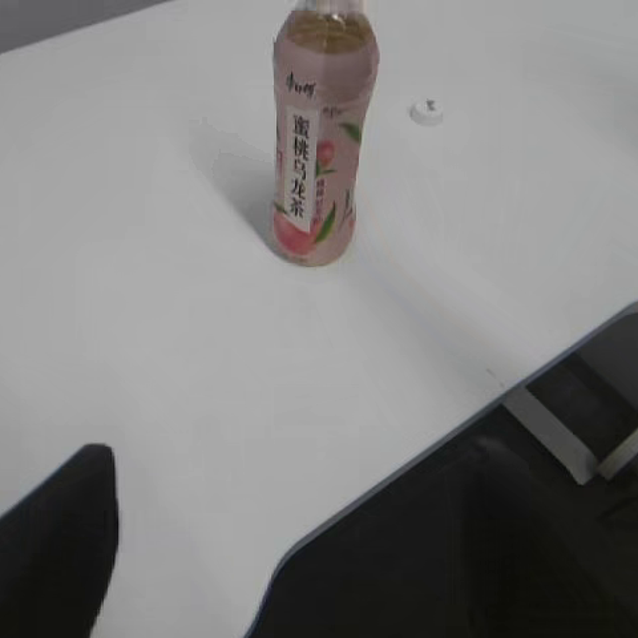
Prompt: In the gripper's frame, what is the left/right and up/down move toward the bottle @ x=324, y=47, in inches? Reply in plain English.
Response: Aligning the claw with the bottle @ x=324, y=47 in the gripper's own frame takes 1in right and 3in up.

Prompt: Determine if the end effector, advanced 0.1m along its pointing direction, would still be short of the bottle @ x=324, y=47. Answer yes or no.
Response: Yes

